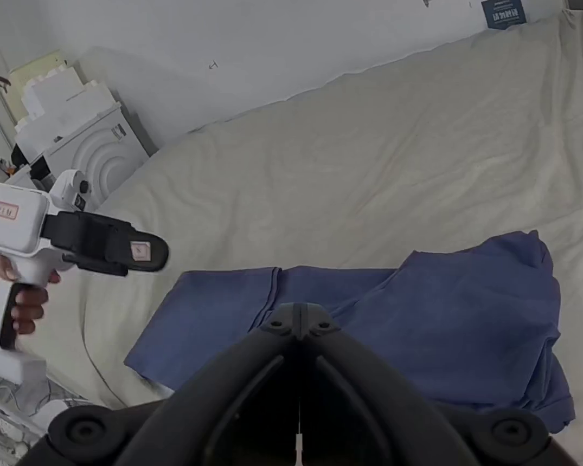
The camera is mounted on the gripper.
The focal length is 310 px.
From the surface at (108,306), how far is the surface at (358,155) in millimeters?
Answer:
They're about 559 millimetres apart.
Does the surface at (517,151) lie beyond 220 millimetres of the camera?
Answer:
Yes
Need to know the nearer one: the surface at (267,20) or the surface at (108,306).
Answer:
Should be the surface at (108,306).
Could you estimate how much farther the surface at (160,39) is from the camera than the surface at (375,209) in millimeters?
Answer:
Looks like 791 millimetres.
720 millimetres — is the surface at (358,155) closer than that to the camera?
Answer:
Yes
Does the surface at (119,92) lie beyond 2000 millimetres of the camera?
Answer:
No
Any idea how far the surface at (267,20) is from the surface at (375,209) in millimeters?
Answer:
Looks like 1076 millimetres.
